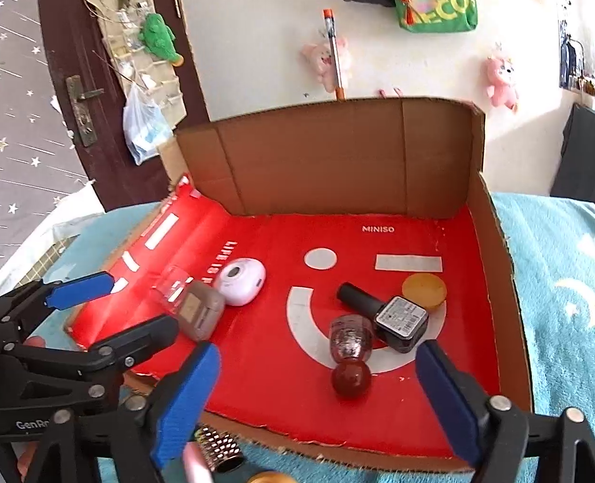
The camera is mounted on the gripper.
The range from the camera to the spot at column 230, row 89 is 130 centimetres.
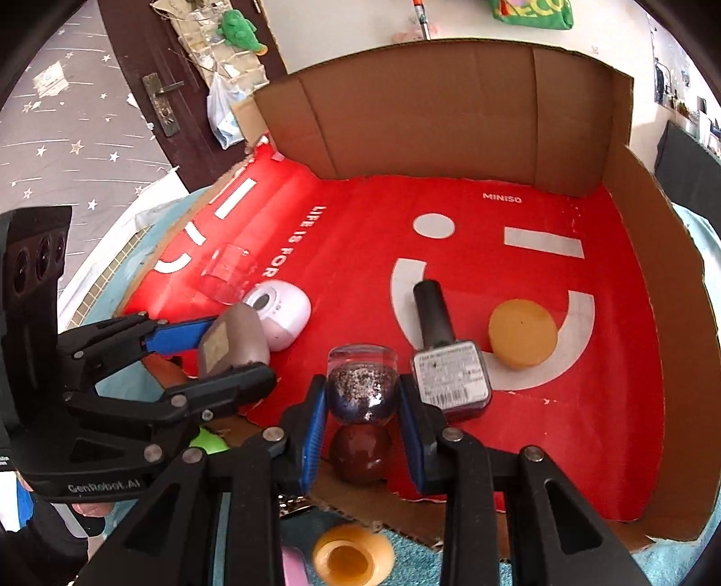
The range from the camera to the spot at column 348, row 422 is 10 centimetres.
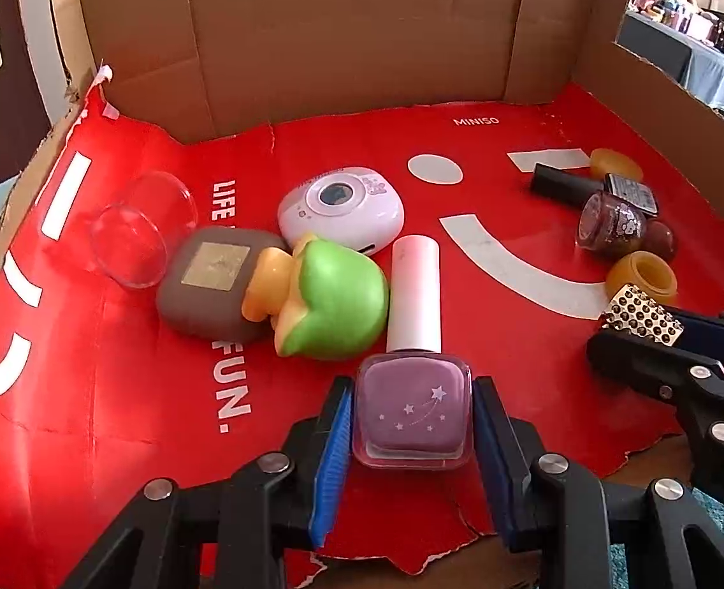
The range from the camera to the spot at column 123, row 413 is 12 centimetres.
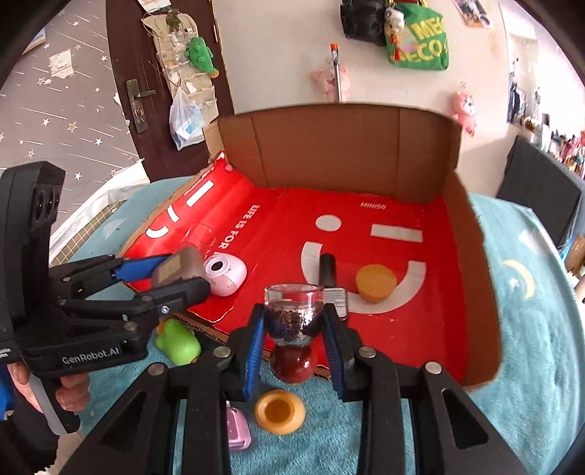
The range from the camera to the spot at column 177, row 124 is 80 centimetres.
